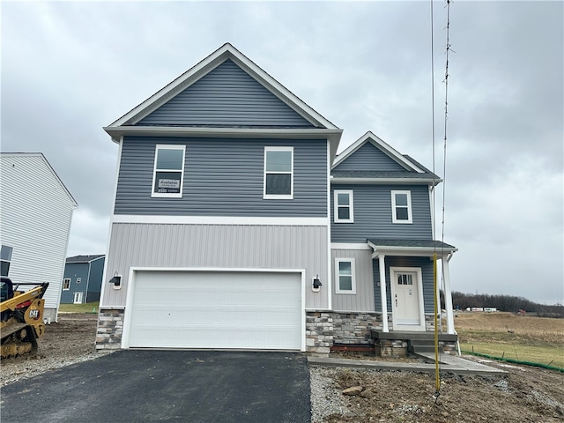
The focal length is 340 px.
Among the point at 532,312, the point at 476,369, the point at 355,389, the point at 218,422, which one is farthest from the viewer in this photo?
the point at 532,312

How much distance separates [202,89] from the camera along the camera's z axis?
34.7 ft

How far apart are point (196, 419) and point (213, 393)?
1013mm

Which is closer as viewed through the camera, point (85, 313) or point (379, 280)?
point (379, 280)

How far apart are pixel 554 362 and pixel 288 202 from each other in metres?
10.3

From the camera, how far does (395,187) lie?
13.1m

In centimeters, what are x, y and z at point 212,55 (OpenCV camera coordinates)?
(-214, -484, 1047)

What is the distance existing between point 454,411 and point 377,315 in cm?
732

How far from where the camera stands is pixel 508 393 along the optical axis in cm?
626

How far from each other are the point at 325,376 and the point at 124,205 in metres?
7.05

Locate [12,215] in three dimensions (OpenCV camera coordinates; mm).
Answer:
(-12777, 188, 16047)

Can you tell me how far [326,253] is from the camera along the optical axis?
9.34 metres

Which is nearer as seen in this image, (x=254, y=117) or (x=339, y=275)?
(x=254, y=117)

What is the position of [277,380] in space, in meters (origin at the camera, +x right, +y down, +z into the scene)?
(-0.09, 3.09, 6.20)

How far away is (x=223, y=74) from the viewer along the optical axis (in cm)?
1068

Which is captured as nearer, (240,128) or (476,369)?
(476,369)

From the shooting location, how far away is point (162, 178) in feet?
32.5

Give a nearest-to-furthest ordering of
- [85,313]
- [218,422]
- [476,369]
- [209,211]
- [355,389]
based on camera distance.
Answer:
[218,422] < [355,389] < [476,369] < [209,211] < [85,313]

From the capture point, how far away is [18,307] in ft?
27.4

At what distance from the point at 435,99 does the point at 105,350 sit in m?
9.43

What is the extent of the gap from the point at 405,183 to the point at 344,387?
9060mm

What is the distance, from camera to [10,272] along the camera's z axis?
1580 cm

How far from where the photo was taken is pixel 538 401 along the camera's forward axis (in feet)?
19.3
